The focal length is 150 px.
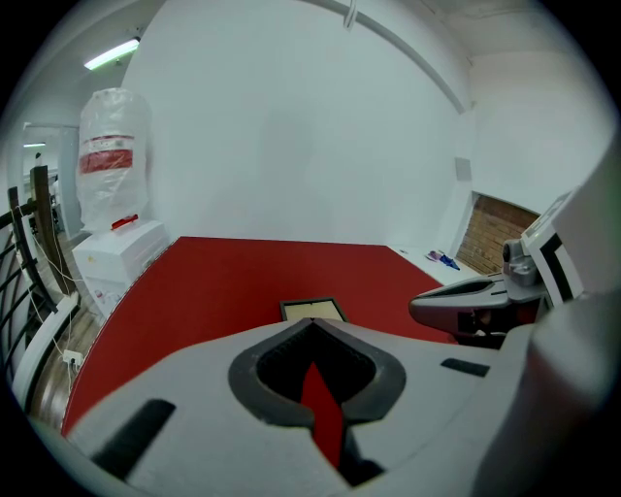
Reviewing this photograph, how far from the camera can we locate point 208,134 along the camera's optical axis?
1.406 feet

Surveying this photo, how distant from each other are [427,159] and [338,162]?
720mm

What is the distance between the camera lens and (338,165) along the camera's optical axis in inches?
25.24

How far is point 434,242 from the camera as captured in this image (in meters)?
1.14

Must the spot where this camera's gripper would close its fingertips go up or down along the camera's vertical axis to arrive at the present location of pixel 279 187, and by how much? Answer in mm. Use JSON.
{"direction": "up", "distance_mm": 316}

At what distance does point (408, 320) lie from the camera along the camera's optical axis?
0.36 m

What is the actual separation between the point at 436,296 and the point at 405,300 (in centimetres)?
39.9

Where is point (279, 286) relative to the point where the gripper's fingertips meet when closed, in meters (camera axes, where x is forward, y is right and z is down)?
(0.305, -0.097, 0.062)

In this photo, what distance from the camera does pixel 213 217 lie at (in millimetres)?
576

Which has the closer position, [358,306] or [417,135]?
[358,306]

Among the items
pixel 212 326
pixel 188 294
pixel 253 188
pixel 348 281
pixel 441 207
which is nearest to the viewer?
pixel 212 326

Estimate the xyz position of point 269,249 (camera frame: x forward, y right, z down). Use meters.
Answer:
(0.603, -0.174, 0.011)

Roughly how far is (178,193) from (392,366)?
0.80m

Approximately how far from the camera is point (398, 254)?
2.752 ft

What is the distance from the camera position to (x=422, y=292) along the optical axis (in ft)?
1.64

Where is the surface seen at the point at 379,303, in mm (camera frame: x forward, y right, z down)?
(418, 217, 175)

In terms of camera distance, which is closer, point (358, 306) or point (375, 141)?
point (358, 306)

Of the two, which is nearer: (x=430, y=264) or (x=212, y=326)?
(x=212, y=326)

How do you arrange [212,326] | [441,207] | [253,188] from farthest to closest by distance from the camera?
1. [441,207]
2. [253,188]
3. [212,326]

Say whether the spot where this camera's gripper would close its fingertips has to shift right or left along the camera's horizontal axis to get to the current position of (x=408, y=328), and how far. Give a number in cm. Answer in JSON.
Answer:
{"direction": "right", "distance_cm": 26.7}

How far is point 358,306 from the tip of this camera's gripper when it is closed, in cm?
33.3

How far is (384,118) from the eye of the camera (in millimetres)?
588

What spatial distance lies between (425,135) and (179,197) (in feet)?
4.76

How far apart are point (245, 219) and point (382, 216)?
77.0cm

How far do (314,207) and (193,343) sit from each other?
2.184ft

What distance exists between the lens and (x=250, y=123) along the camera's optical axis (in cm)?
46.4

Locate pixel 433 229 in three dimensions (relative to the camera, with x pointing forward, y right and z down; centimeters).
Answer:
(106.5, 107.9, -15.7)
